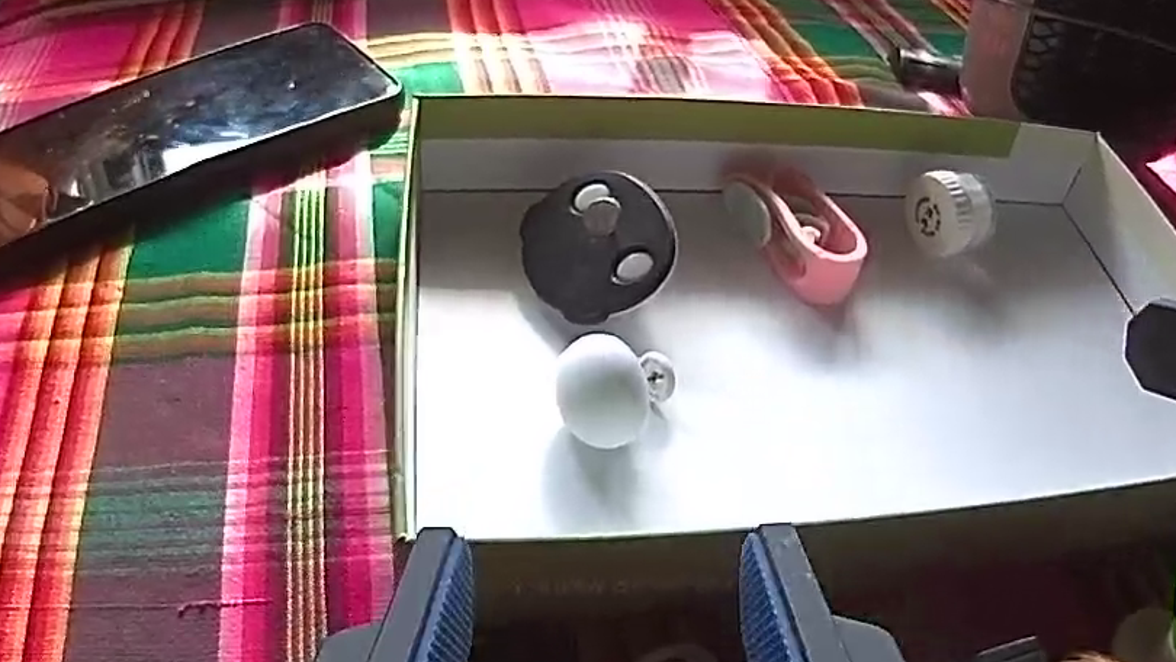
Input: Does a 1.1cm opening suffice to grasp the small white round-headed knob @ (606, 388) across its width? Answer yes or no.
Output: No
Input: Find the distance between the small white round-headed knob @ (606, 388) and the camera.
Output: Roughly 19.8cm
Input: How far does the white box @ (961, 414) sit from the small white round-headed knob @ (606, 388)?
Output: Roughly 10.4cm
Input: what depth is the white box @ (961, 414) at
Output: Roughly 23.2cm
